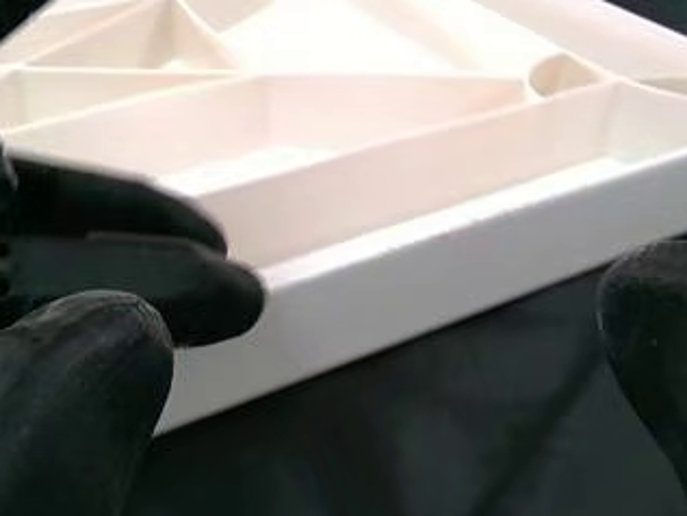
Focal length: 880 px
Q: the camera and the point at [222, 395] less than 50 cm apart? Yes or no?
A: Yes.
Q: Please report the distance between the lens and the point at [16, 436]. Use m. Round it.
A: Around 0.06 m.
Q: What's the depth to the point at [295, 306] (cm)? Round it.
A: Around 20 cm.
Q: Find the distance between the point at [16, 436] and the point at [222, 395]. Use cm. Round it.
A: Around 14 cm.
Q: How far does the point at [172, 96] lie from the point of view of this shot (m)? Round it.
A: Around 0.27 m.
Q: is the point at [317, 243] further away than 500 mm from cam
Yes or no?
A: No.
